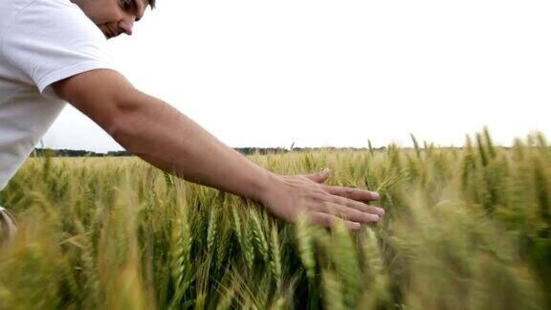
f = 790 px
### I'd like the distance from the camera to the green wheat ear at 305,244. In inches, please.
41.8 in

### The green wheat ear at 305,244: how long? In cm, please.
9.0 cm

